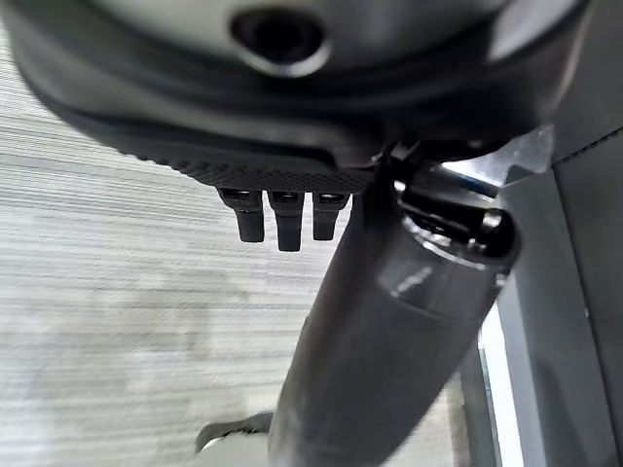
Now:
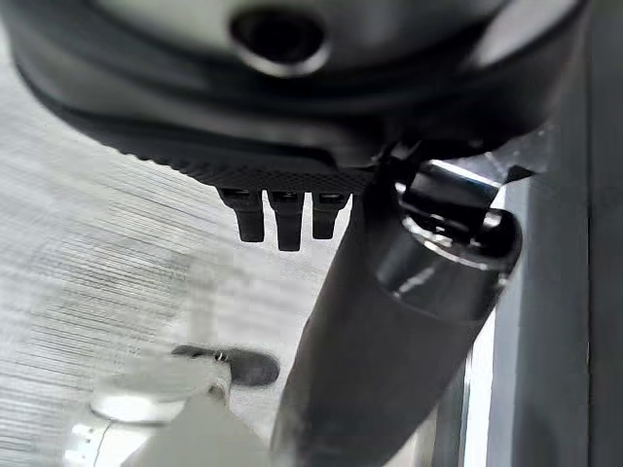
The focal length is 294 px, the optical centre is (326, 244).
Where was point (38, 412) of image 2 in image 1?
out of view
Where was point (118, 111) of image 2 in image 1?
on the gripper
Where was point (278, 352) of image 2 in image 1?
hidden
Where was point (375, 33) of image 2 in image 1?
on the gripper
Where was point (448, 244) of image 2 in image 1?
on the gripper
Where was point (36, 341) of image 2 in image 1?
out of view
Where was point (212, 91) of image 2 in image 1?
on the gripper
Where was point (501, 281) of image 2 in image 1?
on the gripper
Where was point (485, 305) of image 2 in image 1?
on the gripper
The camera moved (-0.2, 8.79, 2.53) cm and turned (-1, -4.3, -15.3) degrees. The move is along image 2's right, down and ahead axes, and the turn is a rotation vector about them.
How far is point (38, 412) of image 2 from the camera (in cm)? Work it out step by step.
Same point in image 1: out of view, so can't triangulate
Depth by eye ≈ 39.7 cm
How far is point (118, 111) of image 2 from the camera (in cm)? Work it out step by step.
Same point in image 1: it moves with the camera, so can't triangulate
Depth by eye ≈ 5.4 cm
